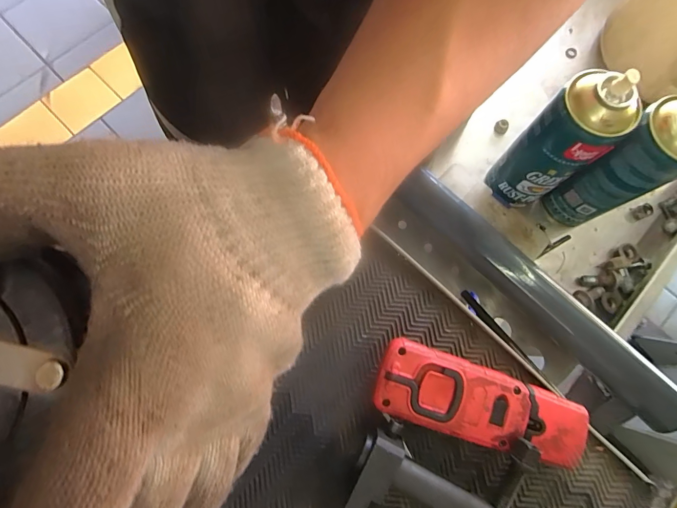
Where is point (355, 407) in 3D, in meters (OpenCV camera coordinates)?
(0.014, 0.127, 0.308)

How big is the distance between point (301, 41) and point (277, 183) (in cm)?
34.8

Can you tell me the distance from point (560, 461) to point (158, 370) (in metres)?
0.296

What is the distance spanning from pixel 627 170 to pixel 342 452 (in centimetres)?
34.3

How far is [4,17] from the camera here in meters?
1.408

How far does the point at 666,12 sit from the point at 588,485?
0.498 m

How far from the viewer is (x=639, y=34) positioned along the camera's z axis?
445 mm

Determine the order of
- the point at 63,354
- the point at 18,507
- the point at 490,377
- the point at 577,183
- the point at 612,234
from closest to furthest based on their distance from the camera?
the point at 18,507, the point at 63,354, the point at 490,377, the point at 577,183, the point at 612,234

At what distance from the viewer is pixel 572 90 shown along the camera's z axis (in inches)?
12.01

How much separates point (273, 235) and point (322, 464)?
24.3 centimetres

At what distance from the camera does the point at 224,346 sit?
119 mm

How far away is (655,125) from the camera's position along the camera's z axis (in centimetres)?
29.9

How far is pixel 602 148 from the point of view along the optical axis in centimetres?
31.0

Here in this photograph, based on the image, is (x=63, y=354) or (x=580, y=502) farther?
(x=580, y=502)

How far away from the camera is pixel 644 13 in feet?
1.438

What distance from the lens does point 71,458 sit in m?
0.093

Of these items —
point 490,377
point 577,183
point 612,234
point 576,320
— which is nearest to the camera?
point 490,377

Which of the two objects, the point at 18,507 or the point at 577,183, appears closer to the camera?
the point at 18,507

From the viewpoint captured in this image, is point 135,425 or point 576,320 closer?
point 135,425

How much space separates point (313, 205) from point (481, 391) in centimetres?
22.5

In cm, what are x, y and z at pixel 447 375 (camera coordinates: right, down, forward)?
(8.1, 9.1, 27.9)

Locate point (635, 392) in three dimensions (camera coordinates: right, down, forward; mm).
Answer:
(265, 124, 332)

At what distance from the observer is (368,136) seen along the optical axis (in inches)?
5.66
